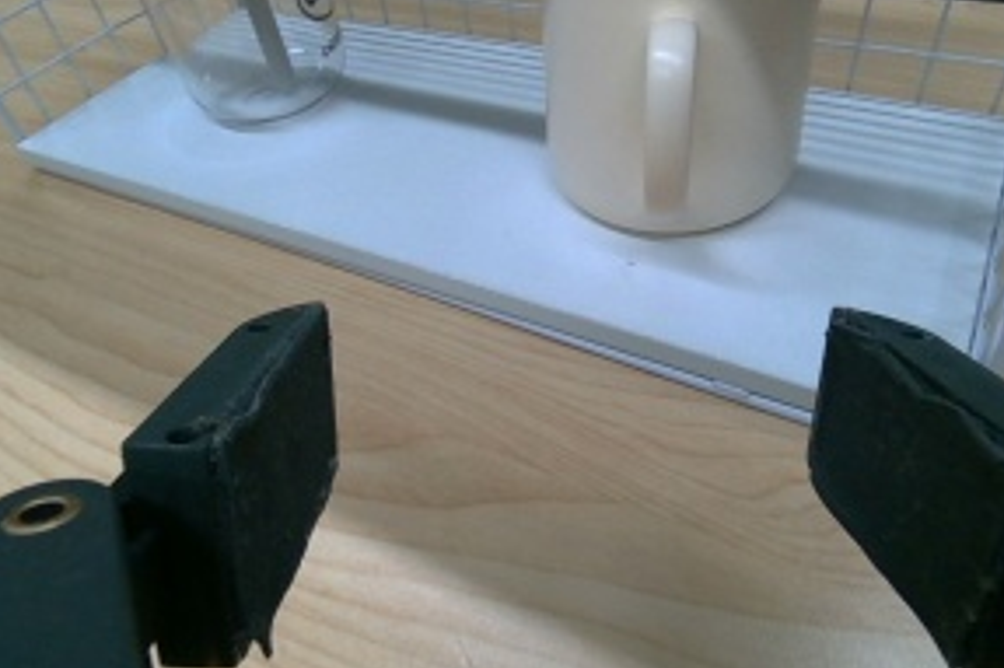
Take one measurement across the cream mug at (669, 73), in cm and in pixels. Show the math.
Physical size ~ 7.6 cm
Opposite edges: (547, 73), (806, 73)
Size in the image = 806 - 547 = 259 px
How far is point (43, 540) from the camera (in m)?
0.060
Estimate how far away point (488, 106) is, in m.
0.320
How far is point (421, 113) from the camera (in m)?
0.321
